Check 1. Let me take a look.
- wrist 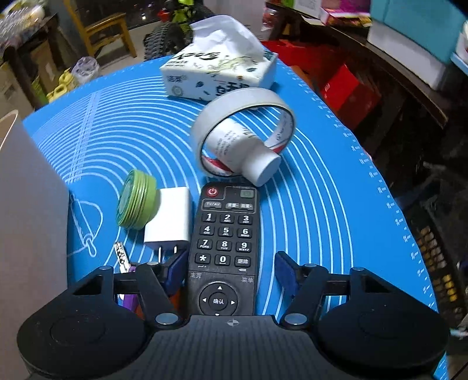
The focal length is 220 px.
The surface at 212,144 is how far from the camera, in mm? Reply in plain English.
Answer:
Estimated at 177 millimetres.
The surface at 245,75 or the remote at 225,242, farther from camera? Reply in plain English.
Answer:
The surface at 245,75 sits farther back.
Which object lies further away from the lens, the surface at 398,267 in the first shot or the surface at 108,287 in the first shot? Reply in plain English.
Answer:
The surface at 398,267 in the first shot is further.
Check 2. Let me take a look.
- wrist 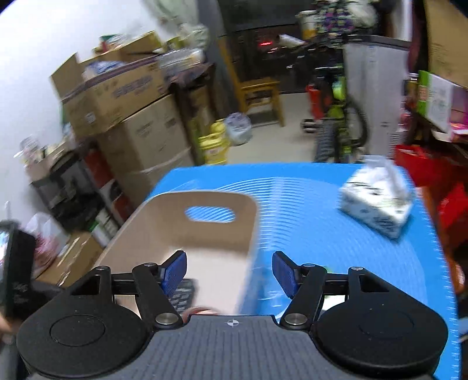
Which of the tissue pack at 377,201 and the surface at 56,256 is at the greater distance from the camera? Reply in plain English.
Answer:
The surface at 56,256 is more distant.
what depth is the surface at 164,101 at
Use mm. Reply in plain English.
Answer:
Depth: 1010 millimetres.
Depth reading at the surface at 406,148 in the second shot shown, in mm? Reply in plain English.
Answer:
I'd estimate 823 millimetres.
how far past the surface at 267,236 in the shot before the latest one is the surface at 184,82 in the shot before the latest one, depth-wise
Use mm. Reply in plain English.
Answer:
Something like 65 millimetres.
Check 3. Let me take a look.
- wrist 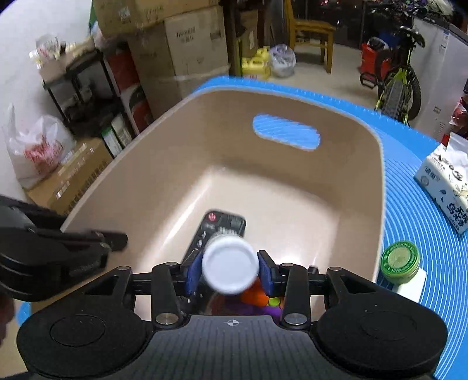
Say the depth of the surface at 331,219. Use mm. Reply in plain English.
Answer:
245 millimetres or so.
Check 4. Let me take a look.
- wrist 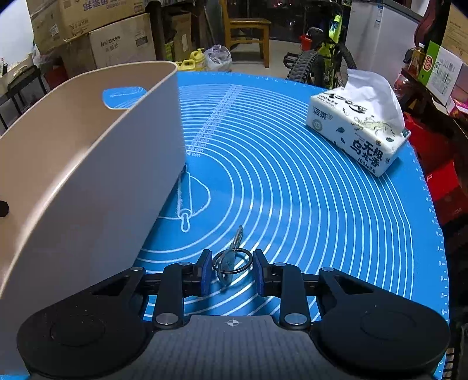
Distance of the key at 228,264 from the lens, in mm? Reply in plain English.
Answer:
Approximately 173 millimetres.
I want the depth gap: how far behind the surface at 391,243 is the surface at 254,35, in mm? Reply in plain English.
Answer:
Roughly 1454 millimetres.
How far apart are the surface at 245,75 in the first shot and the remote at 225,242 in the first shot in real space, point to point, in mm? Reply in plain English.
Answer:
That's roughly 180 millimetres.
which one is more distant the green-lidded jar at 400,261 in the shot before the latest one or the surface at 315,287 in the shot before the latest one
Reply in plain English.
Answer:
The green-lidded jar at 400,261 in the shot before the latest one lies farther out.
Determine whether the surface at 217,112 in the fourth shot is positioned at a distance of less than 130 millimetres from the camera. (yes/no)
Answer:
No.
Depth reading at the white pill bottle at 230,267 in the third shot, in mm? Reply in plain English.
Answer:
Looks like 123 millimetres.
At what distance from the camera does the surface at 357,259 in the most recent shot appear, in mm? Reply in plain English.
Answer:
I'd say 178 millimetres.
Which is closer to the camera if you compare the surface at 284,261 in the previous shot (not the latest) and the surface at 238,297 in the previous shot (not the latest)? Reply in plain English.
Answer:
That's the surface at 238,297 in the previous shot (not the latest).
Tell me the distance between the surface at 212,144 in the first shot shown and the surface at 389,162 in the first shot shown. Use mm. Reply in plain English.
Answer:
707 millimetres
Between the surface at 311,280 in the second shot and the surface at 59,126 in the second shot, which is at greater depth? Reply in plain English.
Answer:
The surface at 59,126 in the second shot is deeper.
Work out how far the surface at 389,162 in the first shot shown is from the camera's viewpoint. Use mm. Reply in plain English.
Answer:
Approximately 605 millimetres.
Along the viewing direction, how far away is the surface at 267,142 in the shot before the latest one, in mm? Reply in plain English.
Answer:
Estimated at 256 millimetres.
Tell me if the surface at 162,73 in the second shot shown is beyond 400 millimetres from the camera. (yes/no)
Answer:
Yes.
